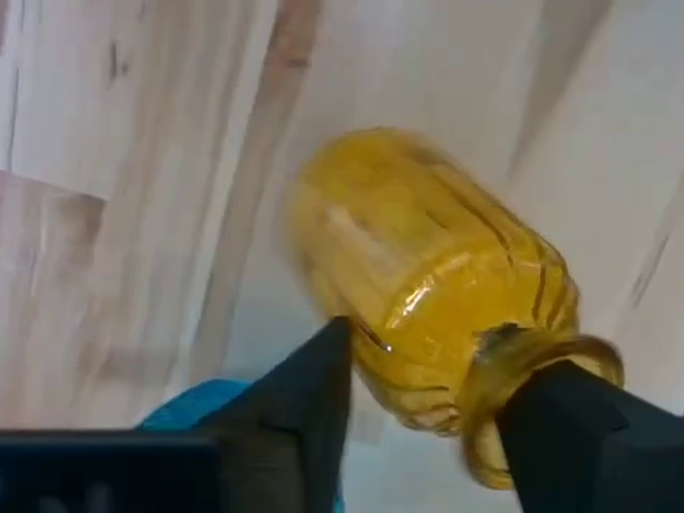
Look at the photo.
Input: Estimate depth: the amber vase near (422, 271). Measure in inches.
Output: 3.6
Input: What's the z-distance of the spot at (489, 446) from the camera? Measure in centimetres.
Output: 8.6
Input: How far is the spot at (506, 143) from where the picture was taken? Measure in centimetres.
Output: 17.9
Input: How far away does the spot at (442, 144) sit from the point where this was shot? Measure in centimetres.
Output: 17.9
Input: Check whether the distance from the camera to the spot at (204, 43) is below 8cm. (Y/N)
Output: N.
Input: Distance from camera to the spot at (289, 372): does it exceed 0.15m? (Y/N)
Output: N.
